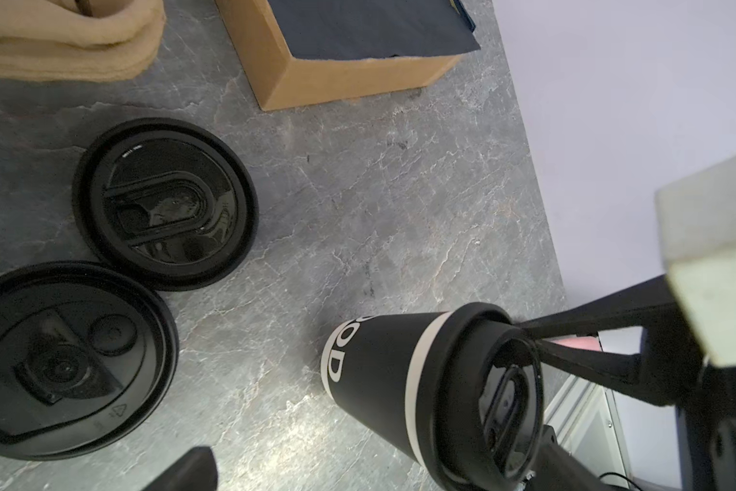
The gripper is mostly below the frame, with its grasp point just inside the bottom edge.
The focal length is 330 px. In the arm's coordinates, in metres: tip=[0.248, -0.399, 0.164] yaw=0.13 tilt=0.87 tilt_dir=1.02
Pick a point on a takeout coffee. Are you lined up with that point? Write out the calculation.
Takeout coffee: at (381, 376)
Going straight down, the gripper lands at: (228, 399)
Gap right in the picture ≈ 0.050 m
Gap up in the picture ≈ 0.017 m
Picture right, in the arm's axes = (cos(yaw), sin(yaw)) = (cos(0.13), sin(0.13)) = (0.992, 0.130)
Picture up, in the arm's axes = (-sin(yaw), cos(yaw)) = (-0.130, 0.992)
Move = gap right · picture right + gap up · picture up = 0.050 · (0.992, 0.130) + 0.017 · (-0.130, 0.992) = (0.047, 0.023) m
Goal = tip + move = (0.248, -0.399) + (0.047, 0.023) = (0.295, -0.376) m
Distance to move = √(0.047² + 0.023²) = 0.052 m
Lined up (within 0.02 m)? 0.052 ≥ 0.02, so no
